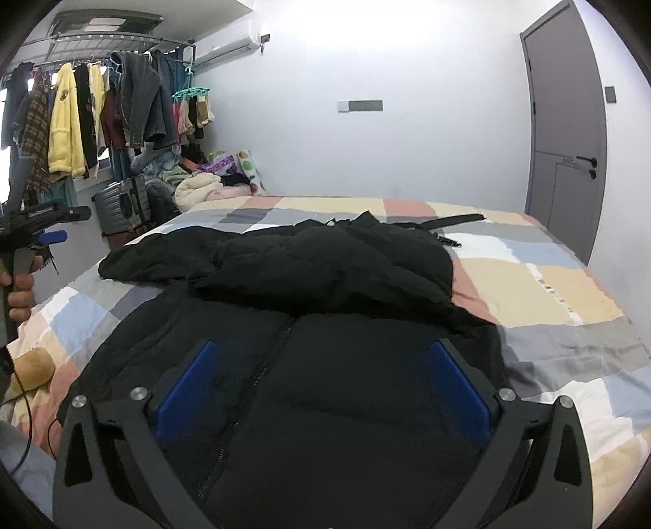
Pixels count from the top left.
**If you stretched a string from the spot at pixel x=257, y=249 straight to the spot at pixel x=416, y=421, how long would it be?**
About 32.8 centimetres, straight-line.

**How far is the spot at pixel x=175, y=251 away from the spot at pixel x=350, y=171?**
They're about 161.7 centimetres apart.

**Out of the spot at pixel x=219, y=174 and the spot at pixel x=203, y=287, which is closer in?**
Closer: the spot at pixel x=203, y=287

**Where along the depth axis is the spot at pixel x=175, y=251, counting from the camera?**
The camera is 51.9 centimetres from the spot at pixel x=175, y=251.

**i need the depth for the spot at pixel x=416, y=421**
Somewhere near 18.1 centimetres.

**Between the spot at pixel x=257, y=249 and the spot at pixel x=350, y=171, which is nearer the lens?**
It looks like the spot at pixel x=257, y=249 is nearer.

